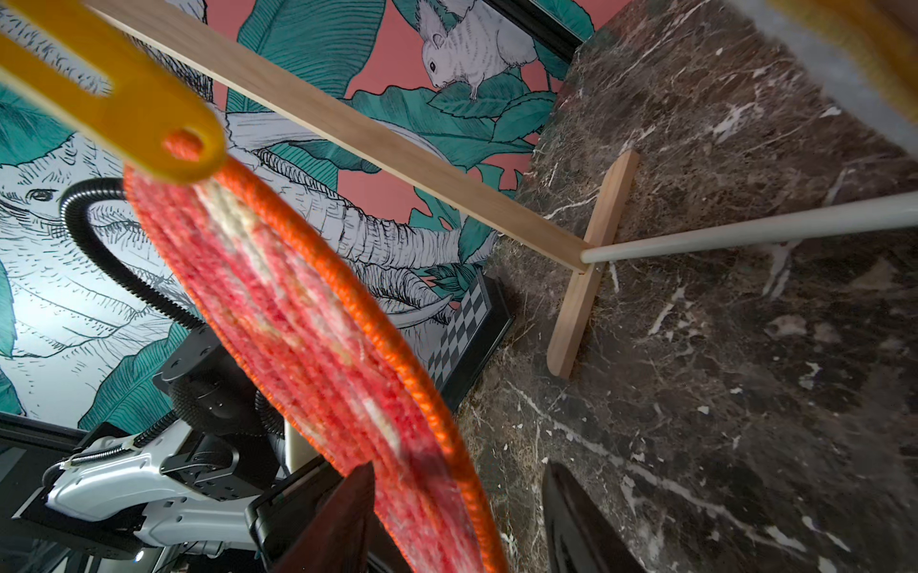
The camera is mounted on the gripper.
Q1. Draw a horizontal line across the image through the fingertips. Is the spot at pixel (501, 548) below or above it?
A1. Below.

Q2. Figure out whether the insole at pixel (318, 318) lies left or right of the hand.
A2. Left.

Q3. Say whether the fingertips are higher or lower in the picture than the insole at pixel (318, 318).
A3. Lower.

